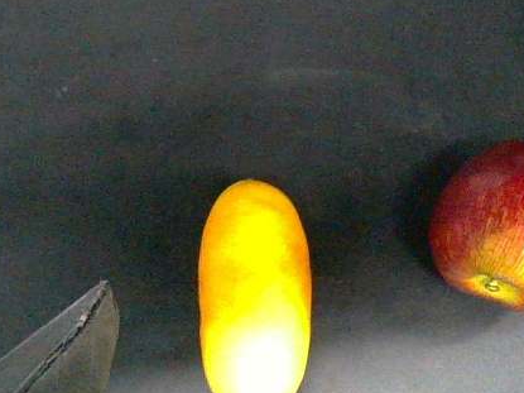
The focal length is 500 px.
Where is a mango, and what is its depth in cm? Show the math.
Position in the image: (255, 301)
Edge pixels: (198, 303), (311, 303)
Span in the image = 311 - 198 = 113 px
True span ≈ 5.2 cm
Depth = focal length × true span / span in the image = 500 × 5.2 / 113 = 23.0 cm
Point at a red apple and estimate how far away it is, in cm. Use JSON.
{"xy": [514, 220], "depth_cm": 22.3}
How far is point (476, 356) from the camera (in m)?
0.261
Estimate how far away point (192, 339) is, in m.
0.271
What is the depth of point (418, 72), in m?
0.325
